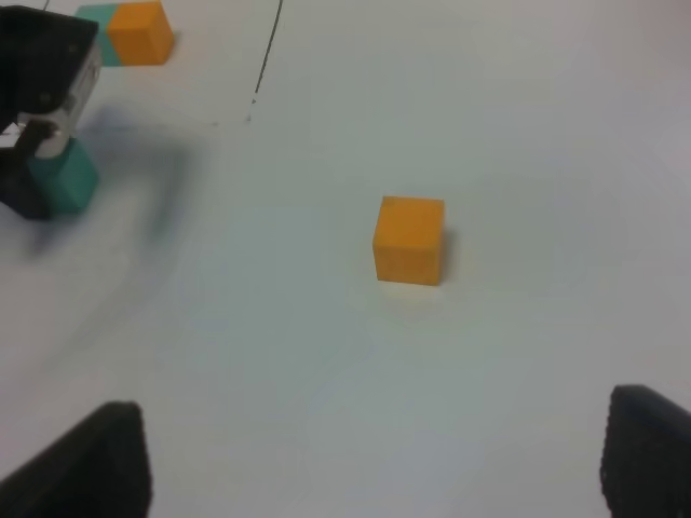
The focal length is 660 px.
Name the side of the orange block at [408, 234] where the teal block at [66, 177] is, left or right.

left

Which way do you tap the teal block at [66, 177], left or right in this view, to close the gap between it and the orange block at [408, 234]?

right

